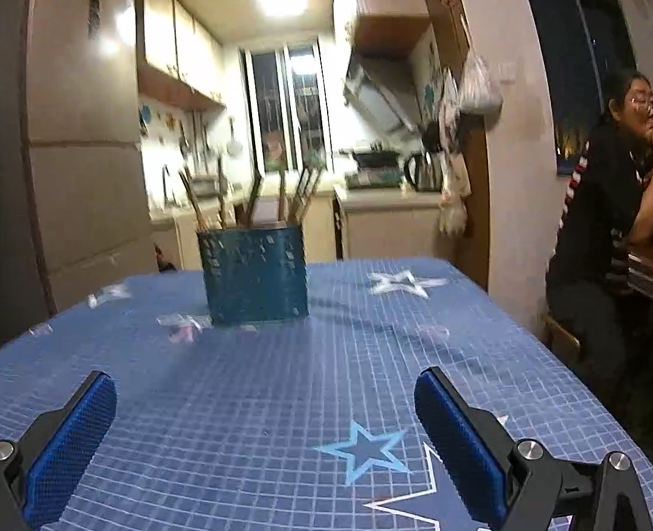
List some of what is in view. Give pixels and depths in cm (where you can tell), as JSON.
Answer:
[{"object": "person", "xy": [616, 214]}, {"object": "blue perforated metal holder", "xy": [254, 274], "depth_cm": 49.9}]

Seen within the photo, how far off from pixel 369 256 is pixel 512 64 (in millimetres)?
1080

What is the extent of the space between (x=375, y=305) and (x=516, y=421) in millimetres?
311

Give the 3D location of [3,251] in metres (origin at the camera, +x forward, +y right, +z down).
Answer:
(0.758, -0.898, -0.038)

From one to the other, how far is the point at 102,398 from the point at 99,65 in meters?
1.253

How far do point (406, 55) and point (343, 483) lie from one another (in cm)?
238.8

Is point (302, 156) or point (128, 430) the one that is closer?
point (128, 430)

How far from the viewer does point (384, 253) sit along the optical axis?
1.698 meters

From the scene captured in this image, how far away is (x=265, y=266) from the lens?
49.7cm

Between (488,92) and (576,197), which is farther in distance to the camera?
(488,92)

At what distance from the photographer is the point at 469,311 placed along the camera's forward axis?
503 mm

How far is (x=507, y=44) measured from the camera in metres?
1.200

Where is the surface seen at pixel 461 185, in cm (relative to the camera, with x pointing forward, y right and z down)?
(142.0, 55.3, -31.7)

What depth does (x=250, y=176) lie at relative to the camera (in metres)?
3.465

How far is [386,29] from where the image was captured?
1.632m

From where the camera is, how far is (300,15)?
8.716 ft

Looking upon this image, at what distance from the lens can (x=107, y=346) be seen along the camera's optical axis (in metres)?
0.445

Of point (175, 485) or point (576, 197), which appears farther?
point (576, 197)
